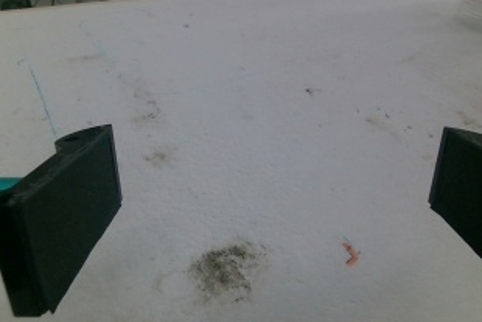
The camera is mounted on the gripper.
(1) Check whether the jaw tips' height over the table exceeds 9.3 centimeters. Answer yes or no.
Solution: no
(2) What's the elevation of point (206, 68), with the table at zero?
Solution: 0 centimeters
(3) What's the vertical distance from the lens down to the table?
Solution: 12 centimeters
